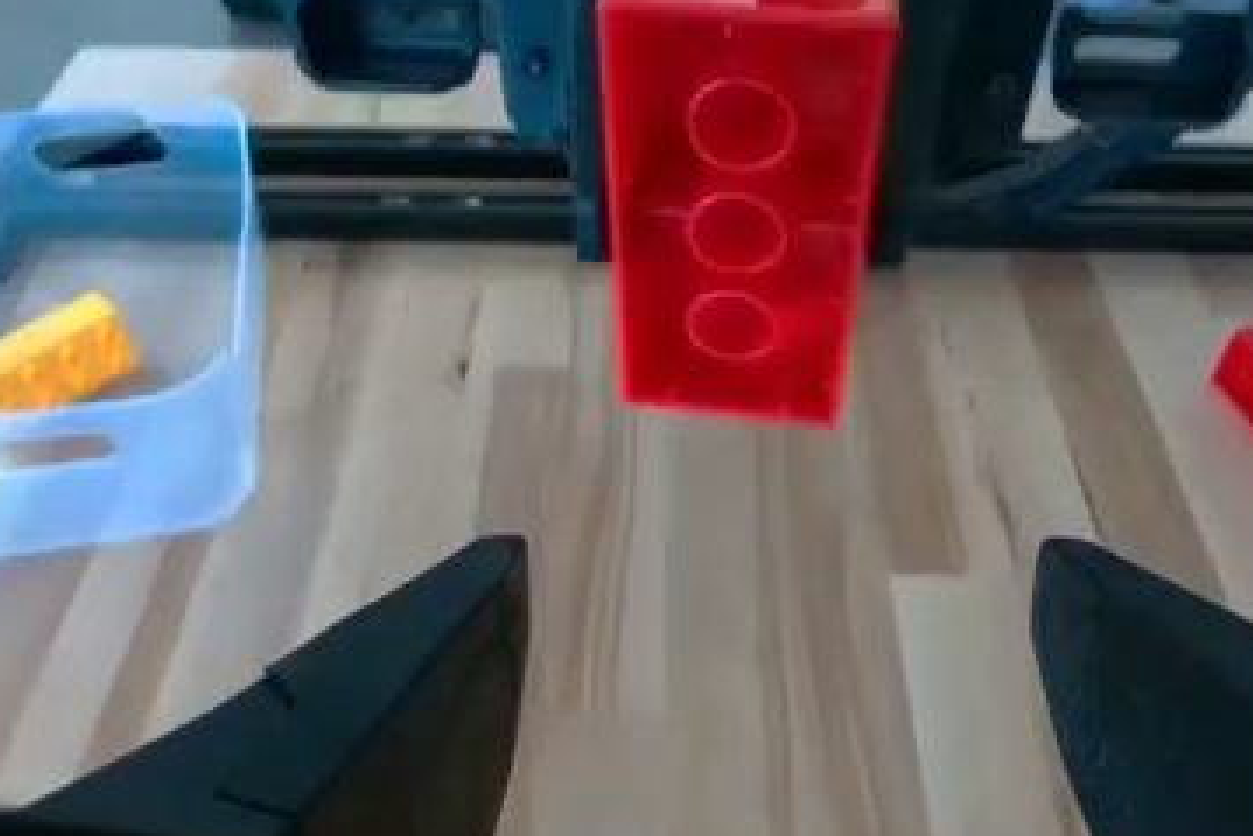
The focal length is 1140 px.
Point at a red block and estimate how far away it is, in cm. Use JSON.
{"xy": [747, 19], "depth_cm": 12.3}
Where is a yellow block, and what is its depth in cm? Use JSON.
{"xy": [47, 365], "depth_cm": 46.5}
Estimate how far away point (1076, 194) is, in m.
0.58
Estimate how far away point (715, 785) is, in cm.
38.2
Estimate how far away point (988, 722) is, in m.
0.40
